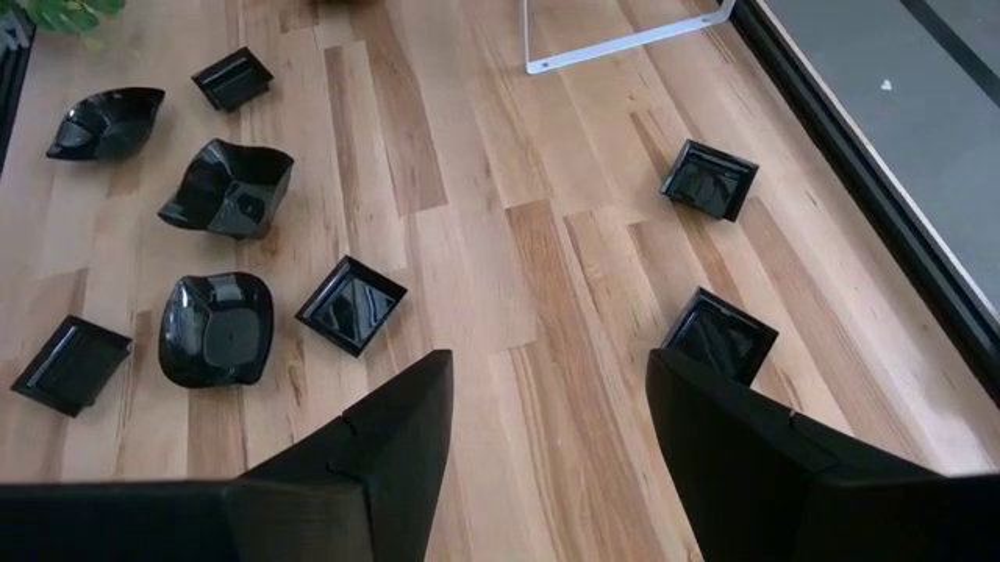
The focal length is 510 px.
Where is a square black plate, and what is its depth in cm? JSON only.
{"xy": [349, 306], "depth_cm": 38.1}
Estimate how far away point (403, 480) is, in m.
0.071
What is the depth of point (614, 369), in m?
0.361
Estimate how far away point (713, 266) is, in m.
0.392
